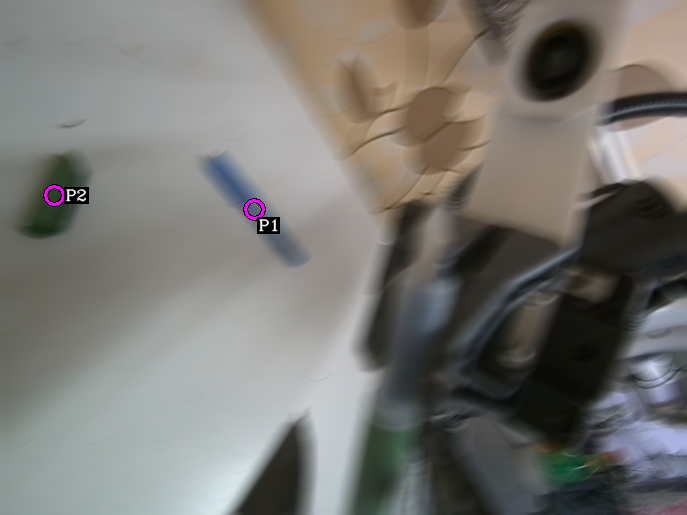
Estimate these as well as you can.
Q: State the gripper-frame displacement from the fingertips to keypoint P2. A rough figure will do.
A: left: 193 millimeters; up: 42 millimeters; forward: 126 millimeters
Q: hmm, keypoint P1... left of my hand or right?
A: left
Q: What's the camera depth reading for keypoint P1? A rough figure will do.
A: 328 millimeters
